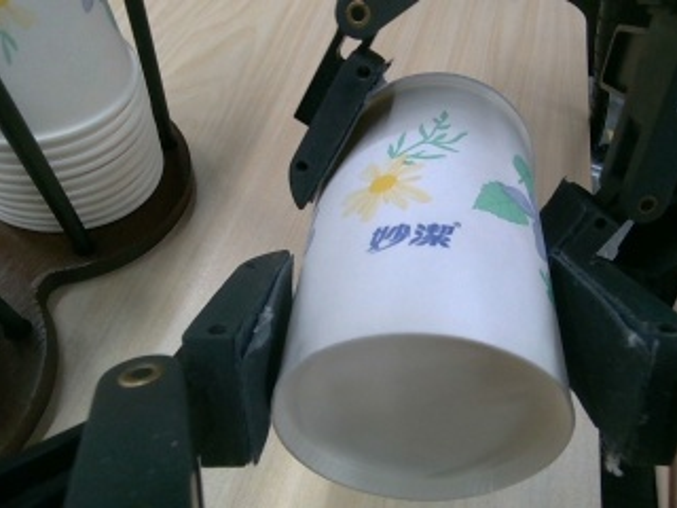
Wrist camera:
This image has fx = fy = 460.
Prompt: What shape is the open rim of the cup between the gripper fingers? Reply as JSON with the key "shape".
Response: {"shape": "round"}

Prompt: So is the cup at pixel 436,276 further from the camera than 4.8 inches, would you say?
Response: No.

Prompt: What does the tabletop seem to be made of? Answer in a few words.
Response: Light wood or wood-look laminate

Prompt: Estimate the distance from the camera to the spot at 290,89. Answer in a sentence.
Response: It's 11.0 inches away.

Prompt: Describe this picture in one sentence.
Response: Dark gripper fingers surround a white cup with a floral print over a light wood-grain surface, with a stack of similar cups in a dark holder on the left.

